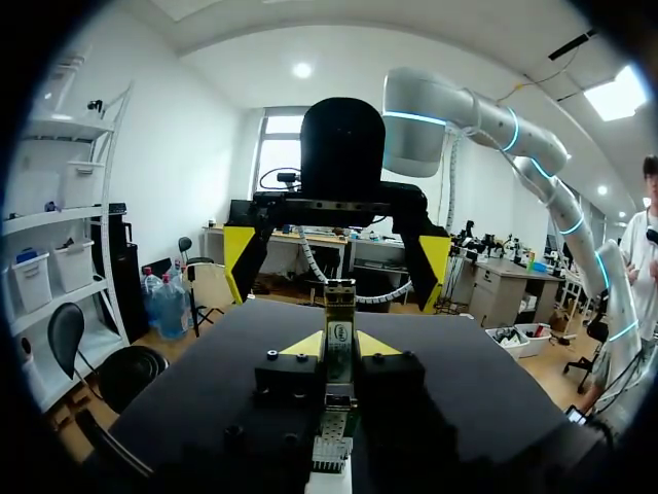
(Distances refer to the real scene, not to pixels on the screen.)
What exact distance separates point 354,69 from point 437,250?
2.488 meters

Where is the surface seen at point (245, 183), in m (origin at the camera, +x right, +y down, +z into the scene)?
(-1.455, -1.055, 3.022)

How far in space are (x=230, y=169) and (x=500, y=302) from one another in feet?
12.238

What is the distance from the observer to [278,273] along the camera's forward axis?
305.9 centimetres

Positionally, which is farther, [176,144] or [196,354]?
[176,144]

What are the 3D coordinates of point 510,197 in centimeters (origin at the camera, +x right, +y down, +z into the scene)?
(258.9, -82.4, 243.2)

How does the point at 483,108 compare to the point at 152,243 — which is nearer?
the point at 483,108

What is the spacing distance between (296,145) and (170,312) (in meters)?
2.765

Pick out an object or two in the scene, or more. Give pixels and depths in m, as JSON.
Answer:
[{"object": "module", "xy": [339, 309], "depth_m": 0.099}]

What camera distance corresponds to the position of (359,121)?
0.144 metres

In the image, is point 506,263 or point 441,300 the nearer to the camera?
point 506,263

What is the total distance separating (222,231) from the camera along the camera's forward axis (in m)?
2.323

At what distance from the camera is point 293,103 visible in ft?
8.451

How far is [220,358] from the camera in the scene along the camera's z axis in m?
0.307

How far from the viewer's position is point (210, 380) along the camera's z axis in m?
0.249

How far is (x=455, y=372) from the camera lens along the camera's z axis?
0.324 m

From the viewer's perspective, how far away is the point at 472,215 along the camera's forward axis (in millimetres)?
2619

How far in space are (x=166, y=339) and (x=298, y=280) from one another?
6.475 ft
